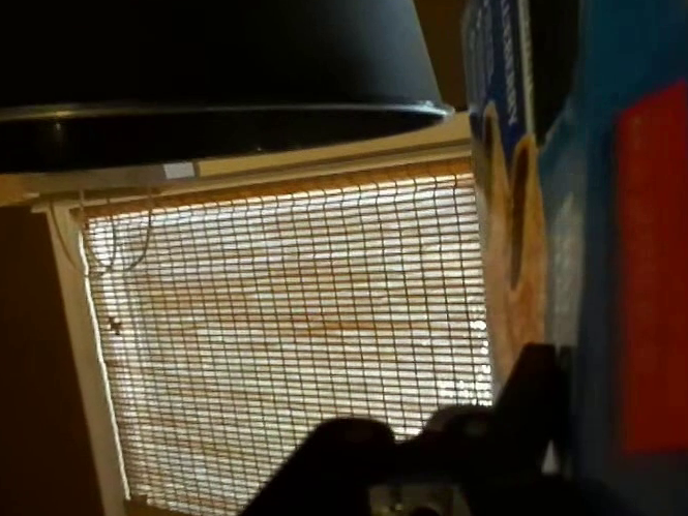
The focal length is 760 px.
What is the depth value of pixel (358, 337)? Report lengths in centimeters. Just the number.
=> 161.1
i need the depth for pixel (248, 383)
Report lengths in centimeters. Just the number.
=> 180.6
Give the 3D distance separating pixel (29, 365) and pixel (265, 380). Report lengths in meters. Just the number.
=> 0.813
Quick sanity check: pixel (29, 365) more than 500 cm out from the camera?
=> No
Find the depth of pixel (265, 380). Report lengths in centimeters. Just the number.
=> 177.6
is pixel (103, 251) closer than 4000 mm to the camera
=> Yes
